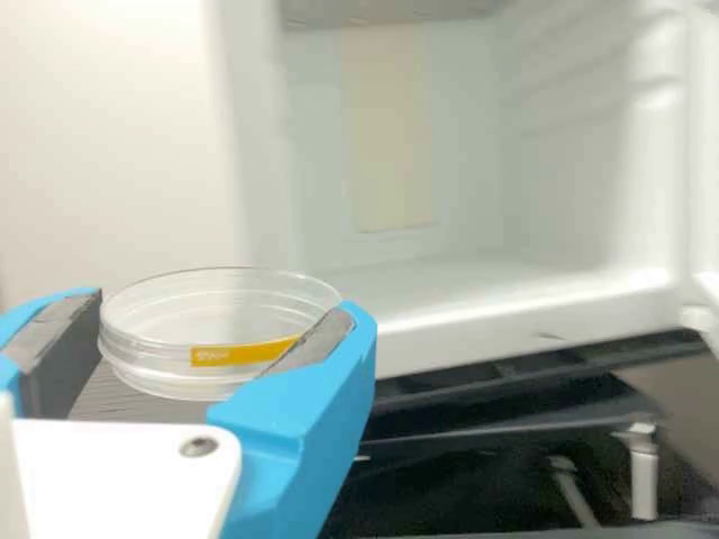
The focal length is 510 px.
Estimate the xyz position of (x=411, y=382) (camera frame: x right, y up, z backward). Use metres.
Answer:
(0.037, -0.079, -0.354)

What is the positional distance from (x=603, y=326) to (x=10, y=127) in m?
0.714

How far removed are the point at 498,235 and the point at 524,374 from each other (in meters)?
0.292

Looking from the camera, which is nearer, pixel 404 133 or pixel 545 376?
pixel 545 376

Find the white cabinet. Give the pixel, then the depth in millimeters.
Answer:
(472, 338), 353 millimeters

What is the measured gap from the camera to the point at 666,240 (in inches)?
14.32

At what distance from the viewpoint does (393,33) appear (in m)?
0.575

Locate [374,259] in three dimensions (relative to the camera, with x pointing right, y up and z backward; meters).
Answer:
(0.019, 0.011, -0.615)

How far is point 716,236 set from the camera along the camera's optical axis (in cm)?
33.7

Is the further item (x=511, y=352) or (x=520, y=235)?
(x=520, y=235)

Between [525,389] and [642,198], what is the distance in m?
0.169

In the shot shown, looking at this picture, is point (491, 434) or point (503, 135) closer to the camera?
point (491, 434)

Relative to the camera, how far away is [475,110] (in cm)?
59.3

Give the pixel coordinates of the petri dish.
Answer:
[215, 326]

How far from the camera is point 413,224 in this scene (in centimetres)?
61.2

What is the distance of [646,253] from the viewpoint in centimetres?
38.1

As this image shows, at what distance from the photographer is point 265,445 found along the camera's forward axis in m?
0.072

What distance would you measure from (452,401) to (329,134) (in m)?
0.355

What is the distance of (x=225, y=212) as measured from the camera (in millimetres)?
661
